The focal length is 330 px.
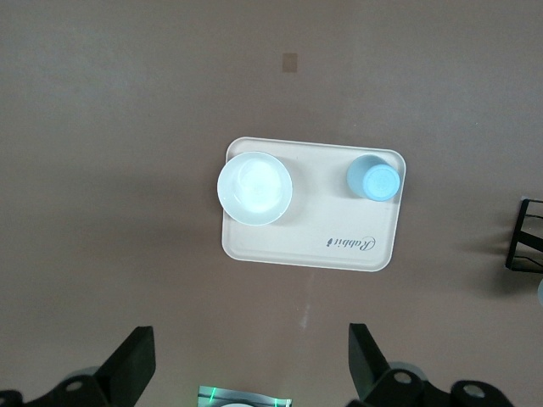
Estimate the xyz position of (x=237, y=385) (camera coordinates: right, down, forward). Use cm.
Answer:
(-7.4, 36.5, 66.8)

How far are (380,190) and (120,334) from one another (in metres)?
0.567

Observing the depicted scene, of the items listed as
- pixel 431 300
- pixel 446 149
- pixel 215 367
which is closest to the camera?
pixel 446 149

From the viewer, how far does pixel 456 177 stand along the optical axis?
56.7 cm

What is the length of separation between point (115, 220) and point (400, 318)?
56.6 centimetres

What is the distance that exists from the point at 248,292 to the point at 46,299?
0.400 metres

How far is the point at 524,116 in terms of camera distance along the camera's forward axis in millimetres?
542

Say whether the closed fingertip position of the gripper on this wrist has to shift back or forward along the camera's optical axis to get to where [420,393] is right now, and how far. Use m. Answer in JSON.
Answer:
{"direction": "back", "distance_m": 0.067}

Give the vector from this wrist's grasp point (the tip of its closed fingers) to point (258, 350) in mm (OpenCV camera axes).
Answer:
(-21, 222, 486)

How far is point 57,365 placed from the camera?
26.46 inches

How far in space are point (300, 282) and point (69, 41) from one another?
574 millimetres

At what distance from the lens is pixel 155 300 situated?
0.634 meters

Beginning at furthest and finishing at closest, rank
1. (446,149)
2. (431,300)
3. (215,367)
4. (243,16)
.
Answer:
(215,367)
(431,300)
(446,149)
(243,16)

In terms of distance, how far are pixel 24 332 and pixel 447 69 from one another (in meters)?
0.928

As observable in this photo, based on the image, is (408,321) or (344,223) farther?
(408,321)

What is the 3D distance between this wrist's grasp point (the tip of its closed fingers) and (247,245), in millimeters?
441

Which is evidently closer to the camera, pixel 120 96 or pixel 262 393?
pixel 120 96

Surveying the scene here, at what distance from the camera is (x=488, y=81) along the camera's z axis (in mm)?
532

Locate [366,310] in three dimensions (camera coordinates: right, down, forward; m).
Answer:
(0.177, 0.197, 0.625)

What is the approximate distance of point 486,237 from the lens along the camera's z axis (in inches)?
23.15

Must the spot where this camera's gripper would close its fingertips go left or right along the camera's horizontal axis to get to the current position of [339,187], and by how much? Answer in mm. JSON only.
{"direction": "right", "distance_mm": 125}

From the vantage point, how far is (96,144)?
572 mm

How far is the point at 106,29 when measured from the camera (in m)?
0.532

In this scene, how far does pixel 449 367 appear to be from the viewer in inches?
25.40

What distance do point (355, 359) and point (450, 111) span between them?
1.745 feet

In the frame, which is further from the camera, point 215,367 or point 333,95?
point 215,367

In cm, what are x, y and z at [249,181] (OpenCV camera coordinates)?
(-4.3, -4.3, 56.1)
